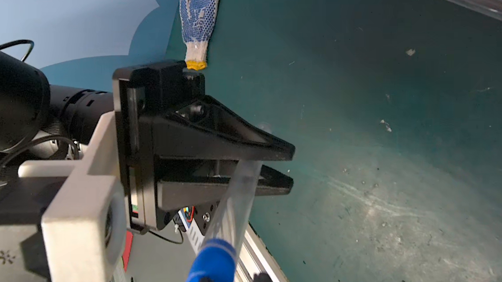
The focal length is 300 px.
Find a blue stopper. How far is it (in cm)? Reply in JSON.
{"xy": [213, 266], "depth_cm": 9.5}
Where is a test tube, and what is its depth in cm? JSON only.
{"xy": [494, 3], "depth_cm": 20.8}
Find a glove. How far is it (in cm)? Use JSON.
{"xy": [198, 1], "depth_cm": 54.5}
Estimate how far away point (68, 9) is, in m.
0.593
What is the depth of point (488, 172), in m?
0.205
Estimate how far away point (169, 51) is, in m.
0.658
